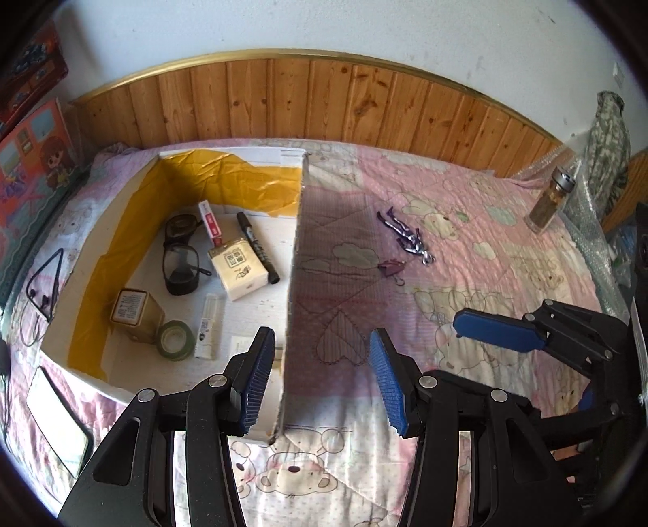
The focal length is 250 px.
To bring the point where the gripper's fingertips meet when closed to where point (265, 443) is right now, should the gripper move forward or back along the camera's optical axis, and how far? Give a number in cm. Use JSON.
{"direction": "back", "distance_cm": 2.3}

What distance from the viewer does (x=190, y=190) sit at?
33.2 cm

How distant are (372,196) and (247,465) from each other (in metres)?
0.435

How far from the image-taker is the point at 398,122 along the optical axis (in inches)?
20.11

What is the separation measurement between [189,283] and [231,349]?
9.8 centimetres

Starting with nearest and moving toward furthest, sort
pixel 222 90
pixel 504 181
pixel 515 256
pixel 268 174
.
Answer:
1. pixel 268 174
2. pixel 515 256
3. pixel 222 90
4. pixel 504 181

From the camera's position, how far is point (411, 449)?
7.74 inches

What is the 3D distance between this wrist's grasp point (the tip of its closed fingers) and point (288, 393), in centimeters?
14.2

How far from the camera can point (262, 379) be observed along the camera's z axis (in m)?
0.092

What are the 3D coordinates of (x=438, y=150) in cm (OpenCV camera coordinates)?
(31.6, -31.7, 56.4)

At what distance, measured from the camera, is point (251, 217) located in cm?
37.4

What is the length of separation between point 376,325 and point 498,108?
2.140 feet

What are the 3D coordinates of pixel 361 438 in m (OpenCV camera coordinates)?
(0.041, 0.170, 0.207)

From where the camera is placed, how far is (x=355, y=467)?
188mm

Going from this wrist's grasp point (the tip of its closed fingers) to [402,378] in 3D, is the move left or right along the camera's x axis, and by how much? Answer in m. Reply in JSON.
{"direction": "right", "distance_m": 0.029}

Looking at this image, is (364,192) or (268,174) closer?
(268,174)

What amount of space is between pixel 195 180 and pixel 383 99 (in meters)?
0.440

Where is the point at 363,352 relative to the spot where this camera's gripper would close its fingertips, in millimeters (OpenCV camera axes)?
(48, 59, 135)

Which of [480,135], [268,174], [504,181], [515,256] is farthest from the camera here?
[504,181]

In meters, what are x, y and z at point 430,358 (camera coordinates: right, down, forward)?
(0.131, 0.107, 0.266)

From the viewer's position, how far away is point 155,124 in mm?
458

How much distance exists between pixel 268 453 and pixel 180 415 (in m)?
0.183

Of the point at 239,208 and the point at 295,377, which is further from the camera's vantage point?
the point at 239,208

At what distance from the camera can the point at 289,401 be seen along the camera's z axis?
22.7 cm

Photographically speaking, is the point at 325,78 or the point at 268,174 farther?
the point at 325,78

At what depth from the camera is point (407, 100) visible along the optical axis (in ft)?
1.510

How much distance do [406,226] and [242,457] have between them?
1.269 ft
